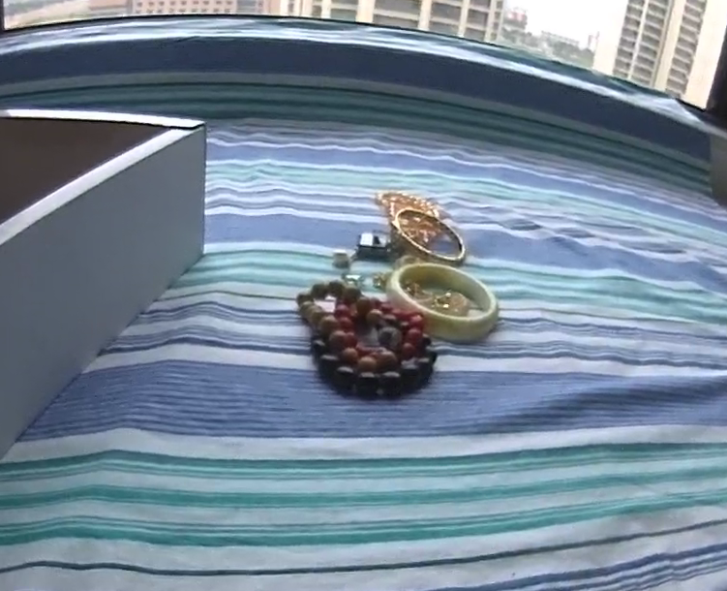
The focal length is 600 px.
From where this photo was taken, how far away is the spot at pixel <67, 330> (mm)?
279mm
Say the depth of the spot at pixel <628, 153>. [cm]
87.5cm
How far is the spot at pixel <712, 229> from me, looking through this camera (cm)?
75.7cm
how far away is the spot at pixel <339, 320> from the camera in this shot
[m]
0.350m
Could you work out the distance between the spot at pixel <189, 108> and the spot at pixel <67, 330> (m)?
0.513m
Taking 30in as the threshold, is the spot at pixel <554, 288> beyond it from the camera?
nope
